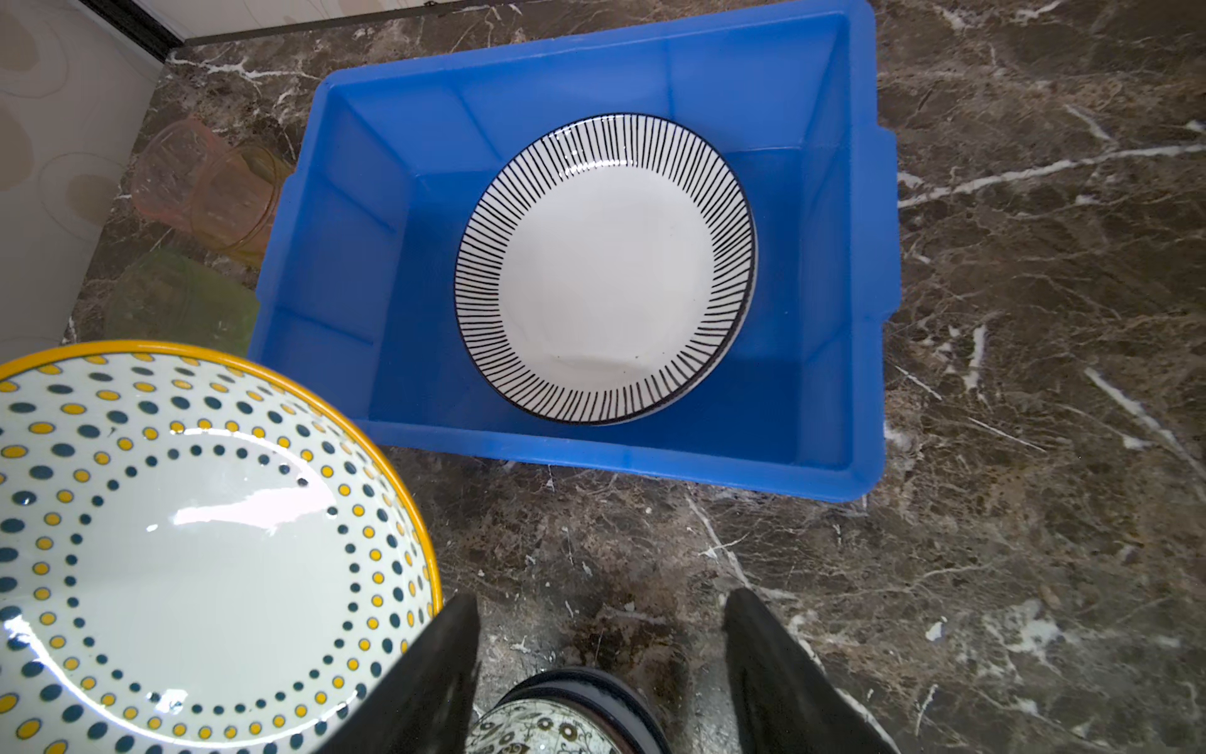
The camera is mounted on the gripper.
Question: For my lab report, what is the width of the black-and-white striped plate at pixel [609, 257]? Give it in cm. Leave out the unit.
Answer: 20.1

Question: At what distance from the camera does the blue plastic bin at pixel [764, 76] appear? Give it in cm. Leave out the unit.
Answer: 25.8

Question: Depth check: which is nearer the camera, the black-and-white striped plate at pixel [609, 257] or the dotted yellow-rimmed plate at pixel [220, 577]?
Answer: dotted yellow-rimmed plate

